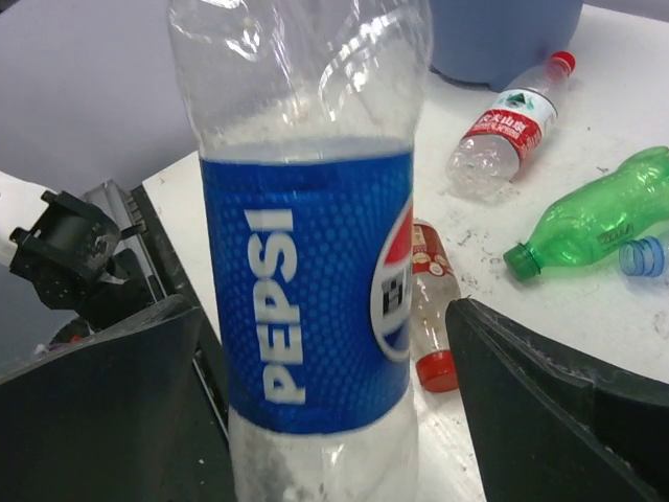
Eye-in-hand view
**Which side of the frame, left or right, would you cut away to lose the red-labelled bottle @ (436, 287) while keeping the green bottle @ (599, 217)?**
Left

**Reading the image from its left edge, does the red-labelled bottle @ (436, 287) come later than the green bottle @ (599, 217)?**
No

**Counting pixel rows from the top of the image, which of the cap @ (436, 370) or the green bottle @ (599, 217) has the lower row index?**
The green bottle

